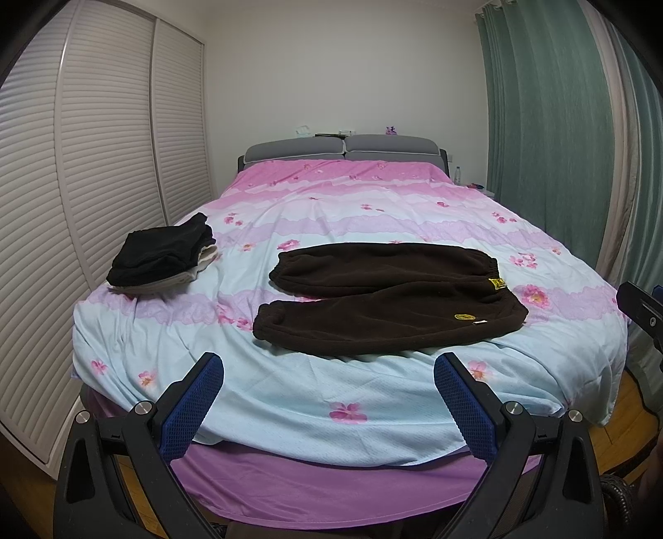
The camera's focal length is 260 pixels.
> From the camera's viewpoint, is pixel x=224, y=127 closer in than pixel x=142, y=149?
no
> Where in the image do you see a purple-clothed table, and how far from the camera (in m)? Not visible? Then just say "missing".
missing
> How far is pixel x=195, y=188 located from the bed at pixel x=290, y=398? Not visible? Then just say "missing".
2.33 meters
